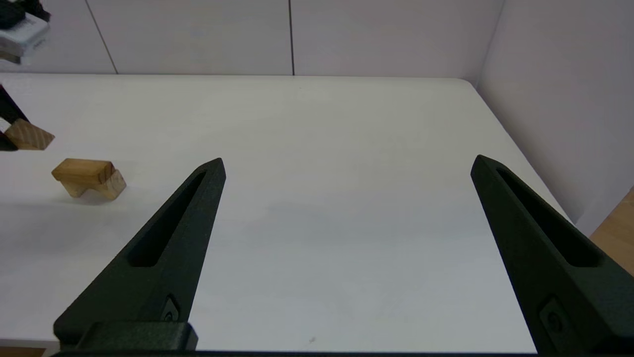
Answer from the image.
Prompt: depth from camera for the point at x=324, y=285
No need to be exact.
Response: Roughly 12in.

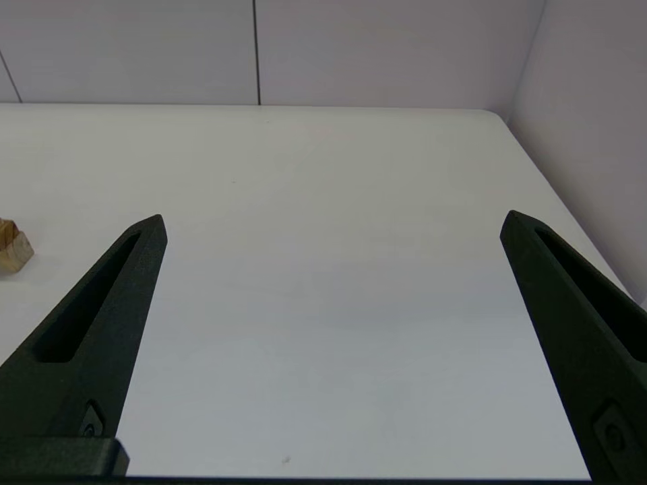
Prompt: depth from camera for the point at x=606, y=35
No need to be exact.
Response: Roughly 19in.

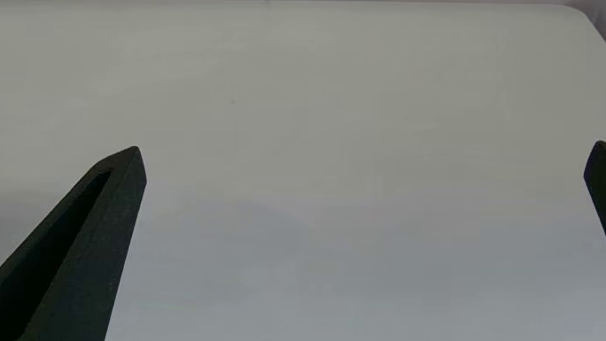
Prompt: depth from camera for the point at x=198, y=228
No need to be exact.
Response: Roughly 15in.

